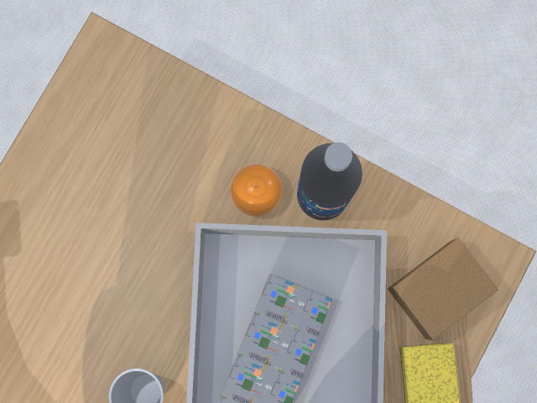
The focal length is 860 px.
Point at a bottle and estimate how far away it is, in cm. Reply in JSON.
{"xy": [328, 180], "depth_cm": 102.5}
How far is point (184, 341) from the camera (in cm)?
122.8
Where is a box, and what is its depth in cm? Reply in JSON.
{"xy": [276, 344], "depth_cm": 118.7}
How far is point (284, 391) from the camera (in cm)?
117.8
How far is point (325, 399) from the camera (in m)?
1.21
